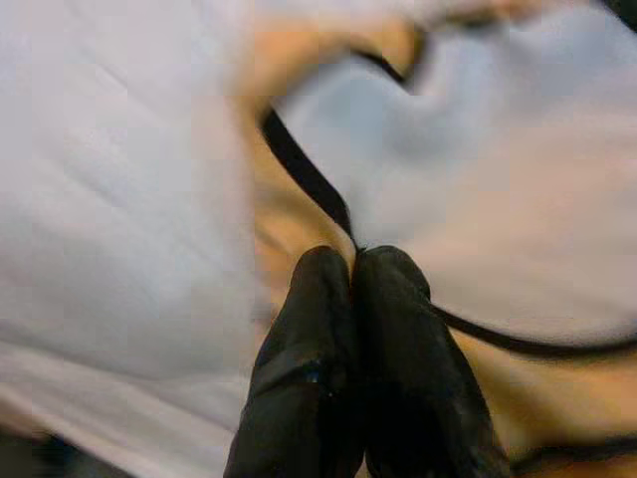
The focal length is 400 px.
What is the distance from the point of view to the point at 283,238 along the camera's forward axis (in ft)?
0.36

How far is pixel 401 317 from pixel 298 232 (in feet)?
0.15

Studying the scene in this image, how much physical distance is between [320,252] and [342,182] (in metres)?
0.02

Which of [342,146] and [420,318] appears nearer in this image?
[420,318]

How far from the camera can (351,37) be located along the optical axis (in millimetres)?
101

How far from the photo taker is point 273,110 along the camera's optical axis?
0.10 m

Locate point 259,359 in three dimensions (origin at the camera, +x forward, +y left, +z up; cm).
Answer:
(6.9, 1.0, -2.1)

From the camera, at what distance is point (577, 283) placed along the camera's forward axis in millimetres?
95

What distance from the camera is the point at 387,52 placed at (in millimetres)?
101

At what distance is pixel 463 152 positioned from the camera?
105mm

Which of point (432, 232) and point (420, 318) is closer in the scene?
point (420, 318)

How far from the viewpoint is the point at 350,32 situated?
0.10m

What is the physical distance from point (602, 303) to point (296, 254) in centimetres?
7.5

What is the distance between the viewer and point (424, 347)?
0.202 ft

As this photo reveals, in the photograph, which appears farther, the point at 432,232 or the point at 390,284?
the point at 432,232

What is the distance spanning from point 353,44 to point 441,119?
2.9cm

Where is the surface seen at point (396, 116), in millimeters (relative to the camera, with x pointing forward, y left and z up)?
(103, -20, 31)

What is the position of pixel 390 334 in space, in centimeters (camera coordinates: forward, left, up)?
(6.5, -1.2, -1.6)

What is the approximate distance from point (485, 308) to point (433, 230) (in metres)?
0.02

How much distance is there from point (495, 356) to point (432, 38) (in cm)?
8.2

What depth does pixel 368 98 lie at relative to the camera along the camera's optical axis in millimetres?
102
